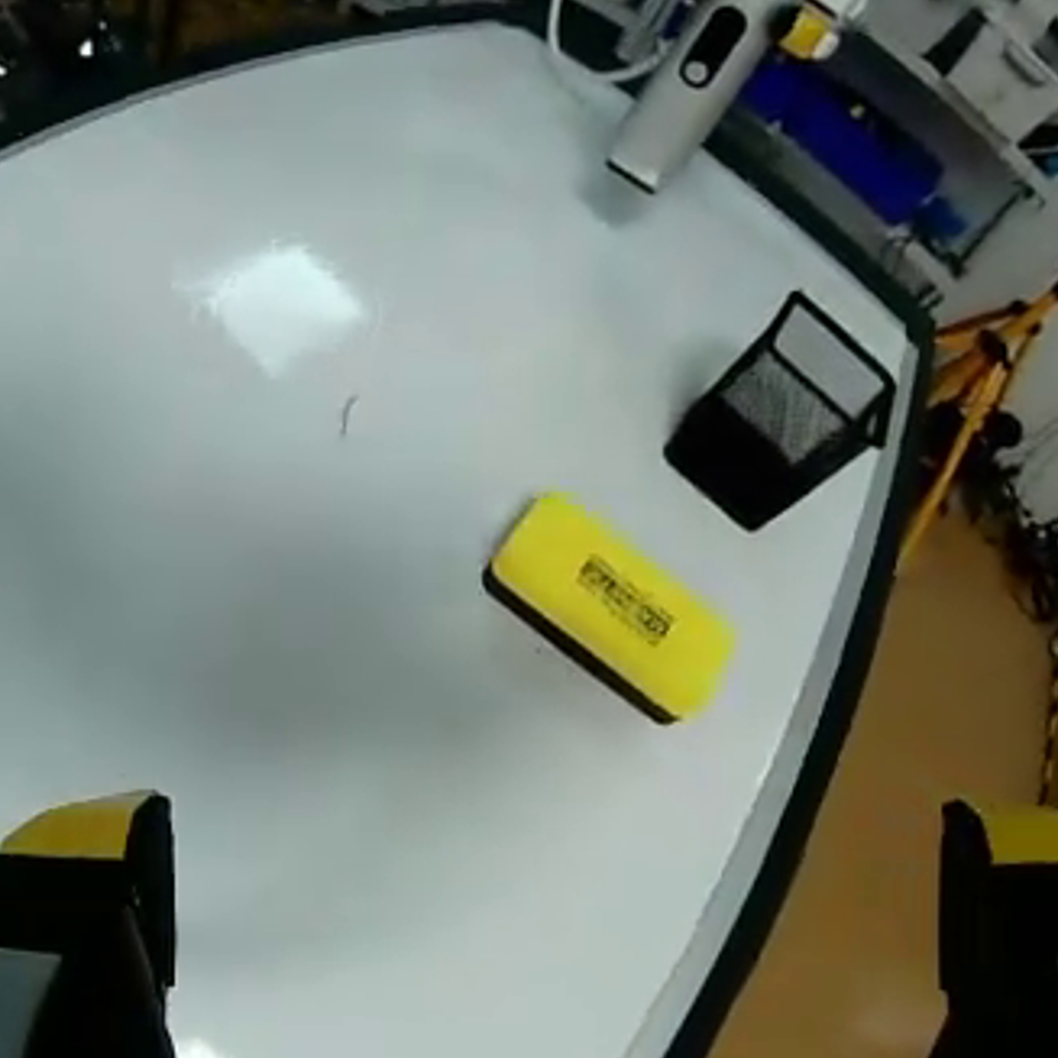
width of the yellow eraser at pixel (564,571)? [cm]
5.3 cm
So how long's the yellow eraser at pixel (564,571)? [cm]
11.1 cm
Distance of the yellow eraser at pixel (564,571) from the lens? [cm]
28.2 cm
